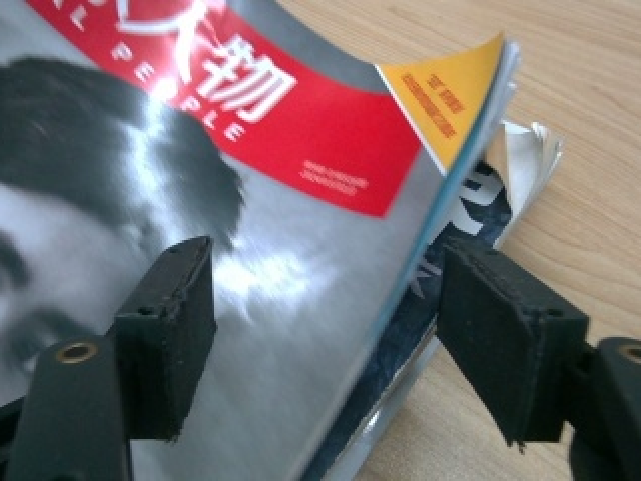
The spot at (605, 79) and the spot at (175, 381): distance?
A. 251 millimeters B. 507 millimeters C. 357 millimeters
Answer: A
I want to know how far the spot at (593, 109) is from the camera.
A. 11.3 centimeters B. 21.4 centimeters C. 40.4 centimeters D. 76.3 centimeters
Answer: B
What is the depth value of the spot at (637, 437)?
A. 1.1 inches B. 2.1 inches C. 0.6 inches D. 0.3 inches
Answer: B
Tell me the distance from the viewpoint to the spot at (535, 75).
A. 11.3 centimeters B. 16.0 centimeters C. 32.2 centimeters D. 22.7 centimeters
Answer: D
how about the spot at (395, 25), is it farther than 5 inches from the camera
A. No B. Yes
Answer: B
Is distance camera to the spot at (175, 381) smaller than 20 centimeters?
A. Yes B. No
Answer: A
